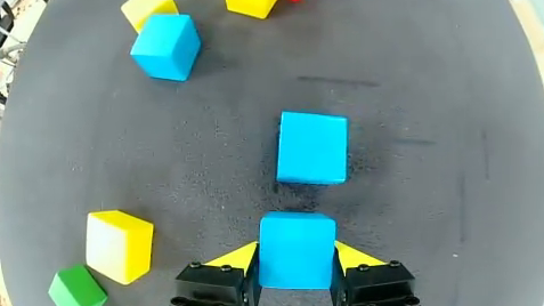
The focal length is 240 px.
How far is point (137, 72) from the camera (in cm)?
12.8
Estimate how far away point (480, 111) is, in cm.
15.8
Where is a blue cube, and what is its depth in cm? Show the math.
Position in the image: (298, 249)
Edge pixels: (258, 249), (334, 252)
Apparent size = √((334 − 258)² + (252 − 249)²) = 76 px
Real size ≈ 2.9 cm
Depth = focal length × real size ÷ apparent size = 240 × 2.9 ÷ 76 = 9.2 cm
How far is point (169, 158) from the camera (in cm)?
12.4
